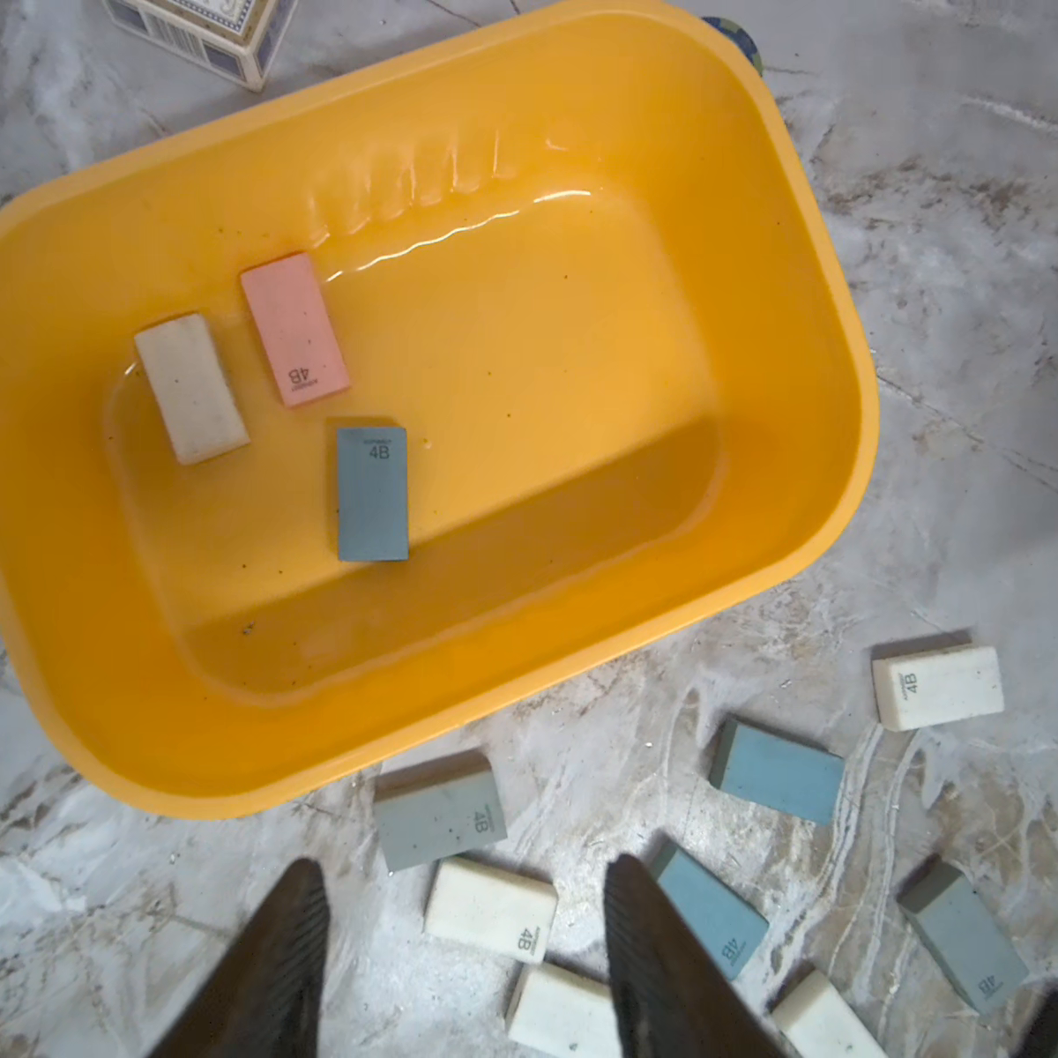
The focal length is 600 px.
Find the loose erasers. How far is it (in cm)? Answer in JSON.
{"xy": [488, 910], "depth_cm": 21.0}
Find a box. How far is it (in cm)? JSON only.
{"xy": [17, 513], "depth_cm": 16.3}
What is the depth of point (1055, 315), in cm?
24.1
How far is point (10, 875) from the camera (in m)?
0.208
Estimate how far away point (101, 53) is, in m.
0.218
